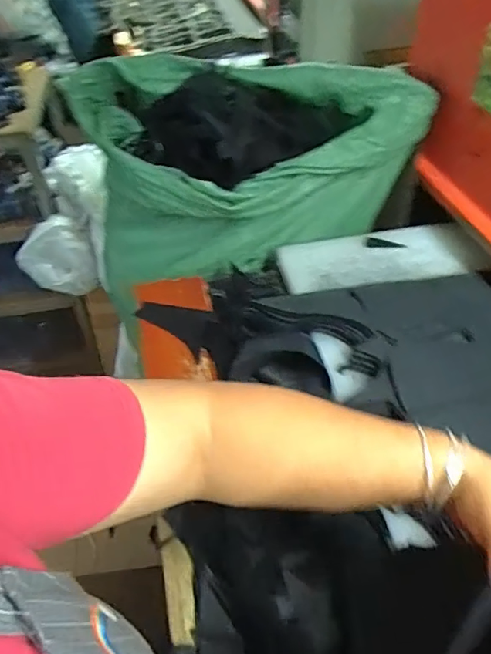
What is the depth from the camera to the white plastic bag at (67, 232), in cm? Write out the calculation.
Edges: (73, 145), (72, 295)
True size parallel to the image plane ~ 42.0 cm
Apparent size = sqrt((73 - 72)**2 + (295 - 145)**2) = 150 px
Focal length ~ 520 px
Distance = focal length * true size / apparent size = 520 * 42.0 / 150 = 145.6 cm
